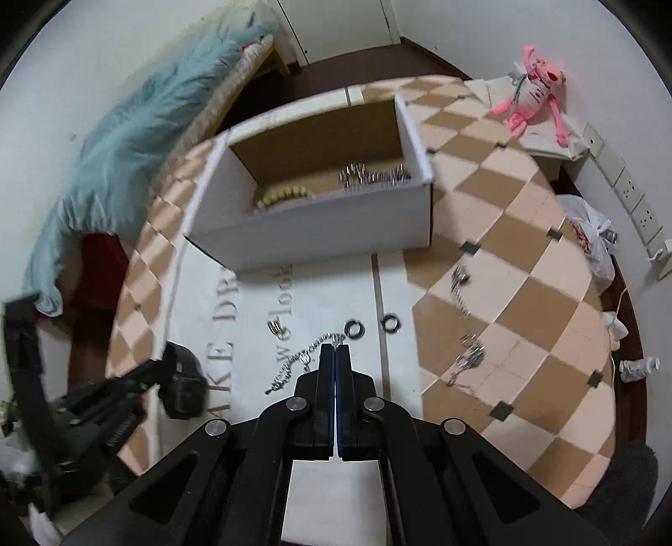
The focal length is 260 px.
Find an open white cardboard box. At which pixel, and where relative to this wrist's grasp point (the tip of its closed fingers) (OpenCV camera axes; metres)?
[319,227], offset (-0.011, -0.076, 0.040)

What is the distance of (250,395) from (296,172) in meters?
0.225

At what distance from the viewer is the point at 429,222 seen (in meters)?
0.161

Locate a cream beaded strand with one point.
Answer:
[286, 194]

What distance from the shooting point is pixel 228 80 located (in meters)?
0.737

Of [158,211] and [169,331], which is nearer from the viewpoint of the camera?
[169,331]

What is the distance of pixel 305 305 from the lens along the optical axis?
200 millimetres

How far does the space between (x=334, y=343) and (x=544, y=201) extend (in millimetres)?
224

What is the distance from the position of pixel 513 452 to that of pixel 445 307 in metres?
0.115

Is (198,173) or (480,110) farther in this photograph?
(198,173)

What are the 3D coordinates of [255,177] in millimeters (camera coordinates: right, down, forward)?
(-90, -124, 268)

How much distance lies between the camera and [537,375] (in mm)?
126

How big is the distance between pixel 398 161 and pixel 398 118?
48mm

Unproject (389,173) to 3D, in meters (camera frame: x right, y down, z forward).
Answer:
(0.053, -0.107, 0.225)

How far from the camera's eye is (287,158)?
9.65 inches

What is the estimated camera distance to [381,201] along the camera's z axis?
0.144 meters

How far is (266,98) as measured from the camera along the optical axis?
151.3 cm

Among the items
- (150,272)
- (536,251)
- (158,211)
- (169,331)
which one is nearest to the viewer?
(536,251)

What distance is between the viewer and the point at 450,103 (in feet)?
0.841

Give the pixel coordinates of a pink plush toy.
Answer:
[531, 97]
